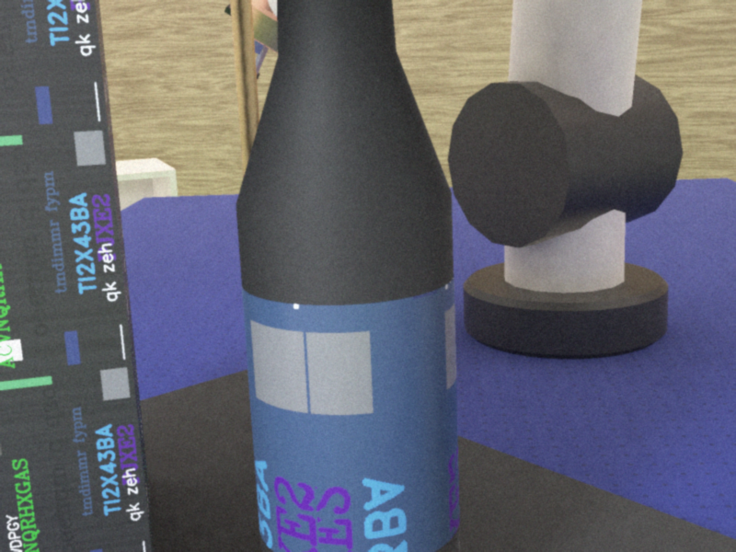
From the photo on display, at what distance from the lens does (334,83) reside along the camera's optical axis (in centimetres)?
24.9

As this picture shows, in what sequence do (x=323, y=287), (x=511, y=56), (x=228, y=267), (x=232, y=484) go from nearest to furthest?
(x=323, y=287)
(x=232, y=484)
(x=511, y=56)
(x=228, y=267)

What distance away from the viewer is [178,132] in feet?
11.643

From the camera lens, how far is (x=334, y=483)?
0.263m

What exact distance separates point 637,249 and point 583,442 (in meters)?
0.436

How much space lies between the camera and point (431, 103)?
313.5 cm

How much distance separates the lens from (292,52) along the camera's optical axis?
255 millimetres

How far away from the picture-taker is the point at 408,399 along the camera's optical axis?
261 mm

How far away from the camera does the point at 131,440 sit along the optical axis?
0.821 ft

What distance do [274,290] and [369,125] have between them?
0.049m

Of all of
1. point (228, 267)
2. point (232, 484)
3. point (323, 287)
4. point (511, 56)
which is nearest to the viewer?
point (323, 287)

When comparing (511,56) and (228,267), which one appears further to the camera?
(228,267)

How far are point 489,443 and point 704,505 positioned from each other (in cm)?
10.6

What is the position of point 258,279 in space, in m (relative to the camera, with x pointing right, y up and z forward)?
(-0.029, -0.001, 0.261)

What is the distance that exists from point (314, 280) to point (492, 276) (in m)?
0.411

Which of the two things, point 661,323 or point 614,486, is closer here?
point 614,486

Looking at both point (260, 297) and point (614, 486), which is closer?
point (260, 297)

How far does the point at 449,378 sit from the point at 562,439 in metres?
0.217

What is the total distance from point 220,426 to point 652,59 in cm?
260.8

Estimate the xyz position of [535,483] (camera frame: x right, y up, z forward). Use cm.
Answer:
(6.9, -8.5, 40.6)

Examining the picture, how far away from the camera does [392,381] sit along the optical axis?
25.8cm

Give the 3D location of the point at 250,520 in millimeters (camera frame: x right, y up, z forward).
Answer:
(-46, -95, 385)

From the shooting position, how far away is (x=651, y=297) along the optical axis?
594 millimetres
